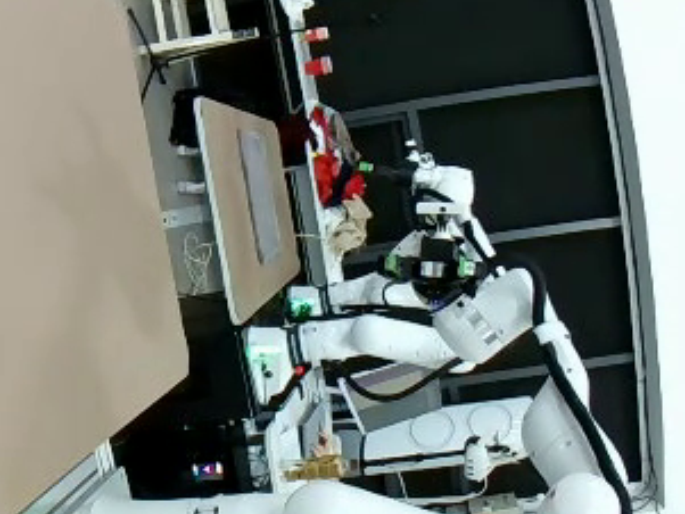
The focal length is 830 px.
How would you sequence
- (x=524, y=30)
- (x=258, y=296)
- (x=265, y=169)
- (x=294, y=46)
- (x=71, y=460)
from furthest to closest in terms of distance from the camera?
(x=524, y=30) → (x=294, y=46) → (x=265, y=169) → (x=258, y=296) → (x=71, y=460)

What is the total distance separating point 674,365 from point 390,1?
2.794 m

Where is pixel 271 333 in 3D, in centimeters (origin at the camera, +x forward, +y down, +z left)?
(222.8, 20.6, 19.1)

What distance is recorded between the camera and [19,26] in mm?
820

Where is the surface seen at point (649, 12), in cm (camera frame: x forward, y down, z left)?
(451.8, -146.5, -181.1)

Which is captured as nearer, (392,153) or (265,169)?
(265,169)

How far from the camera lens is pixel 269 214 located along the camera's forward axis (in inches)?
107.91

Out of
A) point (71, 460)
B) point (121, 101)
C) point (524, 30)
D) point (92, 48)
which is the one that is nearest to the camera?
point (71, 460)

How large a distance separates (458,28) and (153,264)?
4103 millimetres

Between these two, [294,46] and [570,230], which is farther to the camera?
[570,230]

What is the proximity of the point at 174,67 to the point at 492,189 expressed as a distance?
2.042 meters

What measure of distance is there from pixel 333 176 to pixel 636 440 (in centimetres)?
263.4

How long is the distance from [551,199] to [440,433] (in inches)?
77.10

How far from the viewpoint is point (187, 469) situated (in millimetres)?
2485

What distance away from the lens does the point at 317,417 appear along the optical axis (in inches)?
105.22

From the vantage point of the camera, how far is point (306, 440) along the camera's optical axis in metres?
2.521

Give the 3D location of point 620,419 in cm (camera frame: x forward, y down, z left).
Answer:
(511.9, 102.2, -182.7)

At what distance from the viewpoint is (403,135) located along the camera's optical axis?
502.1 centimetres

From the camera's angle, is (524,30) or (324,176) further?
(524,30)

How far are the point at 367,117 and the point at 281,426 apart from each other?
3.034 metres

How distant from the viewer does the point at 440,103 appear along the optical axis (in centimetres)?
494.2

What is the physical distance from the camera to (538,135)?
492.4cm

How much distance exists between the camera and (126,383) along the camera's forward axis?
38.24 inches
